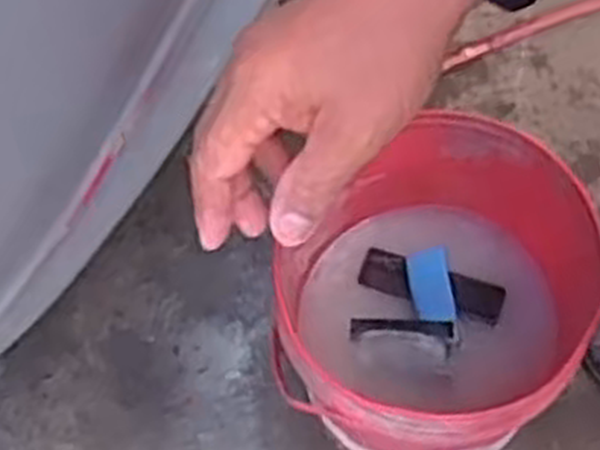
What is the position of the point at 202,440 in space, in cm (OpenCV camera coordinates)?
(-11.5, 25.7, 129.3)

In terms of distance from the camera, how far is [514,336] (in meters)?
1.13

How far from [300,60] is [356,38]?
0.02 m

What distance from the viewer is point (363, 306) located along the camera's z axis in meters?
1.14

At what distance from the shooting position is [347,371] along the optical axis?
44.43 inches

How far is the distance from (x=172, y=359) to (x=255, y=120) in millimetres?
951

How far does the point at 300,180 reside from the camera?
0.44 m

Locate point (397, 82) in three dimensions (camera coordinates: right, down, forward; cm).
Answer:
(3.8, -5.5, 41.9)

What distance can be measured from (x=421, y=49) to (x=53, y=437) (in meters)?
0.99

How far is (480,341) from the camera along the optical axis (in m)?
1.13

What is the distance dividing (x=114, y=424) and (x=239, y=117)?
0.94 m

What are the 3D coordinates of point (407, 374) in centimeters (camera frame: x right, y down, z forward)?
(11.4, 15.8, 112.3)

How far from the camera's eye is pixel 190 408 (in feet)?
4.32

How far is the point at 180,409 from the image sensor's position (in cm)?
131.6

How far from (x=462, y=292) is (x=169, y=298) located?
0.41 m

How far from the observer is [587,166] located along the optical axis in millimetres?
1433

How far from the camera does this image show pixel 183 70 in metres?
0.73

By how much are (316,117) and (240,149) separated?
0.04m
